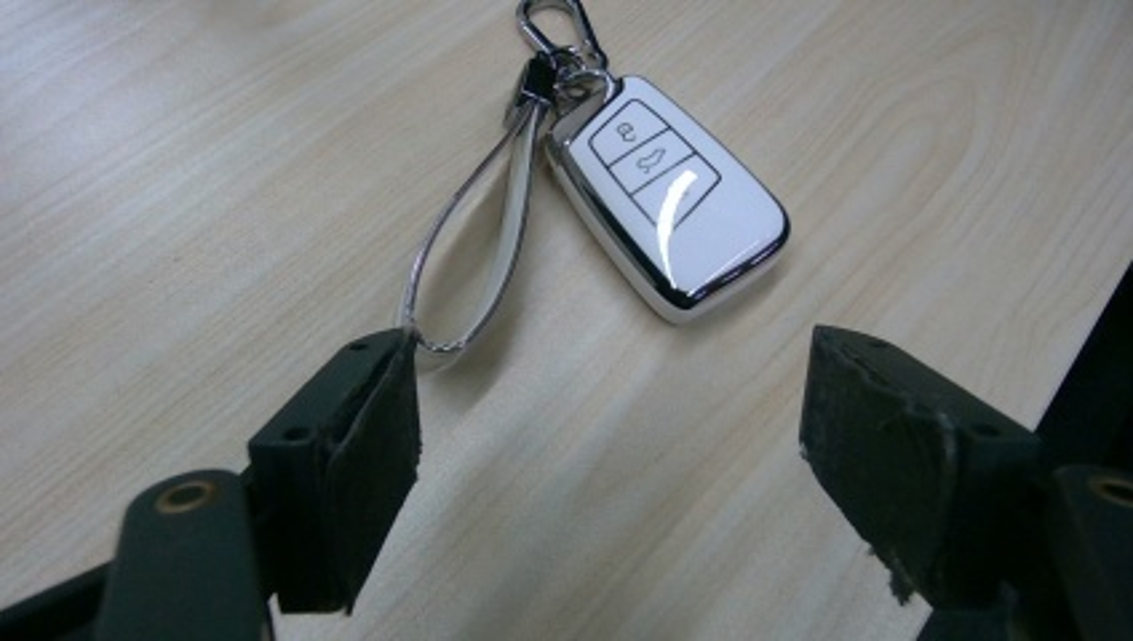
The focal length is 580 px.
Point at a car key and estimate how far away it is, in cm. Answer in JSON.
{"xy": [685, 220], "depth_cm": 13.8}
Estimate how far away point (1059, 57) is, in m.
0.186
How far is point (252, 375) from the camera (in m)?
0.137
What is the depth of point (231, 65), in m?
0.182
